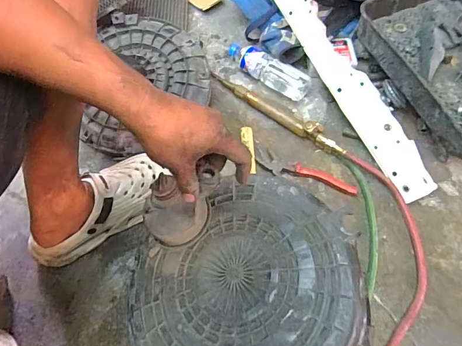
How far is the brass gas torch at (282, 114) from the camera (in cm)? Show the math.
Opposite edges: (211, 72), (343, 154)
Real size ≈ 33.7 cm
Size in the image = √((343 − 211)² + (154 − 72)²) = 155 px
Focal length ≈ 360 px
Distance = focal length × real size / size in the image = 360 × 33.7 / 155 = 78.3 cm
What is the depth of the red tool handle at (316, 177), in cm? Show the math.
Opposite edges: (283, 167), (357, 194)
Real size ≈ 15.6 cm
Size in the image = √((357 − 283)² + (194 − 167)²) = 79 px
Distance = focal length × real size / size in the image = 360 × 15.6 / 79 = 71.1 cm
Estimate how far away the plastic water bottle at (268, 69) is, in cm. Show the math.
Opposite edges: (228, 48), (307, 92)
Real size ≈ 21.4 cm
Size in the image = √((307 − 228)² + (92 − 48)²) = 90 px
Distance = focal length × real size / size in the image = 360 × 21.4 / 90 = 85.6 cm
